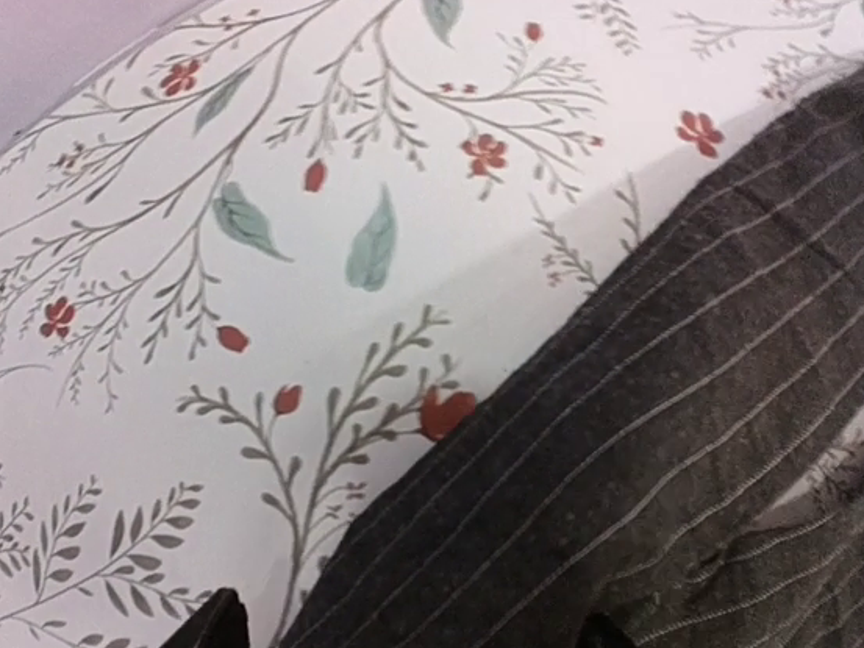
[request] left/right + up/down from the tool axis to the striped cloth @ (606, 484)
[1] right 0.041 m; down 0.020 m
[2] left 0.041 m; up 0.020 m
[3] right 0.041 m; up 0.020 m
[4] left 0.041 m; down 0.020 m
[reply] [3] right 0.041 m; up 0.020 m
[request] How much more must the gripper move forward for its fingers to be level with the striped cloth @ (606, 484)?
[reply] 0.014 m
